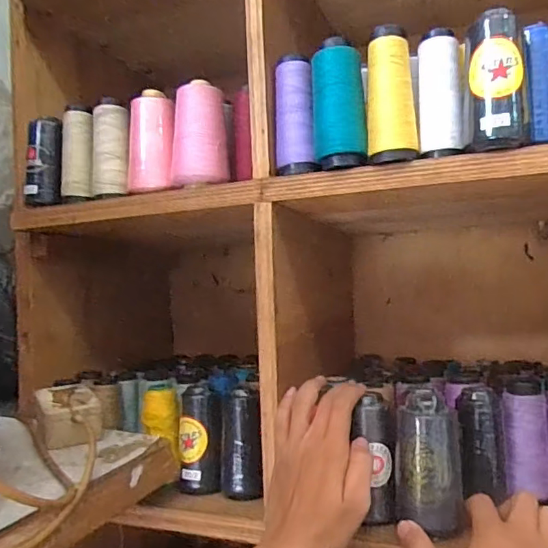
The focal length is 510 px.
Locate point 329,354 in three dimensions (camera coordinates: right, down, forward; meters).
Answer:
(0.085, 0.122, 0.761)

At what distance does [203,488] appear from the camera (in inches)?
21.84

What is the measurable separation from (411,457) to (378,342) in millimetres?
339

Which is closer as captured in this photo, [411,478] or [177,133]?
[411,478]

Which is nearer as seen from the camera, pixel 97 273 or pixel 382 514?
pixel 382 514

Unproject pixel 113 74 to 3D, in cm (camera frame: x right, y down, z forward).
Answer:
(-23.4, -29.3, 77.1)

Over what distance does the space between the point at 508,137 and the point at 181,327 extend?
658 mm

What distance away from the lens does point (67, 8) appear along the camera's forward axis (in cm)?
68.5

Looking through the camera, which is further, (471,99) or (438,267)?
(438,267)

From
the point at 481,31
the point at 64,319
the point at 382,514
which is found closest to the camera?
the point at 481,31

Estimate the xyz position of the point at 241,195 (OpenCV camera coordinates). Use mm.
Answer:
(-30, -75, 493)

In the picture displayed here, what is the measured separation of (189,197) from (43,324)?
0.929ft

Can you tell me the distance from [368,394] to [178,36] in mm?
623

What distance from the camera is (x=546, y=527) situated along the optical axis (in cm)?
37.9

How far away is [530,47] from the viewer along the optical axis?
42.9cm

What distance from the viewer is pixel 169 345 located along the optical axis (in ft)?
2.96

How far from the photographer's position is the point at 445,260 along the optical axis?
738 mm

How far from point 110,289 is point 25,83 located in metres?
0.30

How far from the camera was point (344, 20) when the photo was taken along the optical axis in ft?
2.26

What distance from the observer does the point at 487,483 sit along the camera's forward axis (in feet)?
1.50

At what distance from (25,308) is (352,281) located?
0.44m

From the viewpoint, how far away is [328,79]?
455mm

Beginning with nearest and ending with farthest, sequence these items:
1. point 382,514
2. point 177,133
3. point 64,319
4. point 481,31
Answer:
1. point 481,31
2. point 382,514
3. point 177,133
4. point 64,319
